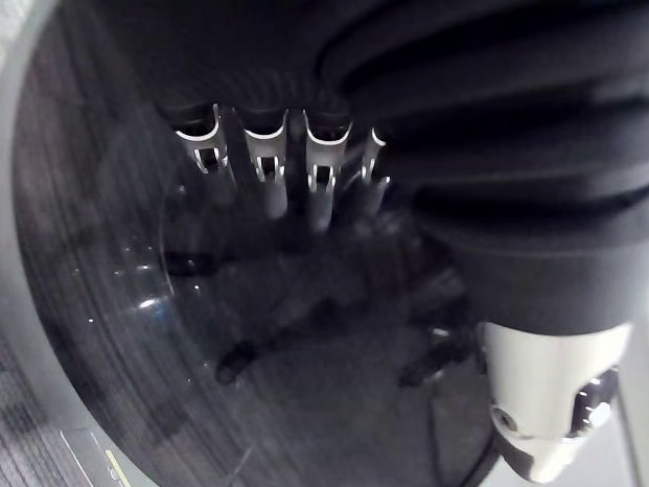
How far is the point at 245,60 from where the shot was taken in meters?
0.072

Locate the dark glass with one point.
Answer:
[109,265]

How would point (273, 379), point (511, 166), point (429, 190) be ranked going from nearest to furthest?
point (511, 166)
point (429, 190)
point (273, 379)

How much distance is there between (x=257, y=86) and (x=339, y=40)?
27mm

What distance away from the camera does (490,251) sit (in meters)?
0.061

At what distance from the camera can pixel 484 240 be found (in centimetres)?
6.1

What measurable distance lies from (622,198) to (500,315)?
3.4cm

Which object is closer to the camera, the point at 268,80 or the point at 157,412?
the point at 268,80

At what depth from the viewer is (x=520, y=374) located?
3.05 inches

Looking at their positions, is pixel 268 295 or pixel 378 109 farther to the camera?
pixel 268 295

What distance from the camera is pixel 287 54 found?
0.067 m

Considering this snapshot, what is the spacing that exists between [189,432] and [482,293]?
0.762 feet

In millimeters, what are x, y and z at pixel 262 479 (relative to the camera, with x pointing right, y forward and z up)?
(-45, 227, -172)

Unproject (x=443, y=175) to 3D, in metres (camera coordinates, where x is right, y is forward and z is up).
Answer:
(0.023, 0.062, 0.013)

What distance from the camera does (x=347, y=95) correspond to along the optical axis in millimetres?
71

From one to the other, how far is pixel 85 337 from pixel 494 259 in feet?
0.939

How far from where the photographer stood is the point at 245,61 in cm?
7.2

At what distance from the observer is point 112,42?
0.210m
